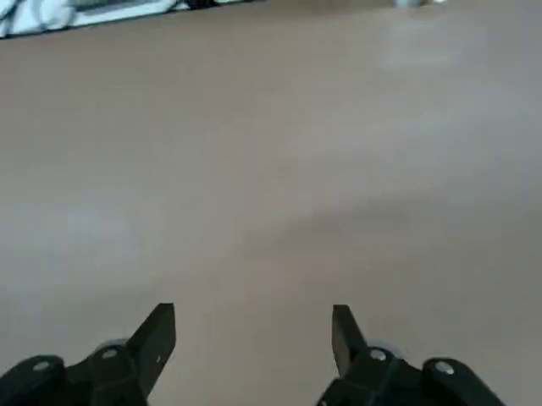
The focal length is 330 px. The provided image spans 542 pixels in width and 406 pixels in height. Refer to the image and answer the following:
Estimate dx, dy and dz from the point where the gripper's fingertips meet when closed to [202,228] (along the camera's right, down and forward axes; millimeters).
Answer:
(-76, -25, 242)

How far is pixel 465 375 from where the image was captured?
91 millimetres

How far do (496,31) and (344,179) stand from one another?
0.944ft

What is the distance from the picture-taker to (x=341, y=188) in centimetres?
41.7

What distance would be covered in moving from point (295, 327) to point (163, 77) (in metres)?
0.347

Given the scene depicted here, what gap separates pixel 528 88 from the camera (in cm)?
44.3

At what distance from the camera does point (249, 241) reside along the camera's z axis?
15.99 inches

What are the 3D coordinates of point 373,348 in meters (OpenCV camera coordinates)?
(0.032, 0.044, 0.102)

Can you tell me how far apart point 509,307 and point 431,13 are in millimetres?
412

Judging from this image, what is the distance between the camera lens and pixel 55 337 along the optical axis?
384 mm

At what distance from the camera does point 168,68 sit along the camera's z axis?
38.5cm

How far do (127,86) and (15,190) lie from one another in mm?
174

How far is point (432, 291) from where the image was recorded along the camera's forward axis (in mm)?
438

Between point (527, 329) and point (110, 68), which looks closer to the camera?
point (110, 68)

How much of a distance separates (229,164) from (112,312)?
0.227 m

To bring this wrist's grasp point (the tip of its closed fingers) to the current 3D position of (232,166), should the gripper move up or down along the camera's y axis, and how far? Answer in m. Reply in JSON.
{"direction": "up", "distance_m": 0.101}

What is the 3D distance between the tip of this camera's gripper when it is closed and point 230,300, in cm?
26.2

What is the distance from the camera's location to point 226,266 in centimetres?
40.4

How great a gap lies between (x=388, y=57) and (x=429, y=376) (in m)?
0.416

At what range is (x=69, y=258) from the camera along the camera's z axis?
38.1 centimetres

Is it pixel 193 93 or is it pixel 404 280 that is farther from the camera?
pixel 404 280

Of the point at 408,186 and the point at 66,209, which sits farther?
the point at 408,186

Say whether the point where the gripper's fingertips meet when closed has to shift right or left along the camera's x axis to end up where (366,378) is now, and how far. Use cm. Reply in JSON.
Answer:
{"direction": "right", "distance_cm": 3.4}

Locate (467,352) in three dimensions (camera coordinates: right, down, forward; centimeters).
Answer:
(26.7, 19.9, 44.7)

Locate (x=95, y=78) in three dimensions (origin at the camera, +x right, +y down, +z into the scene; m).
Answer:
(-0.204, -0.150, 0.376)
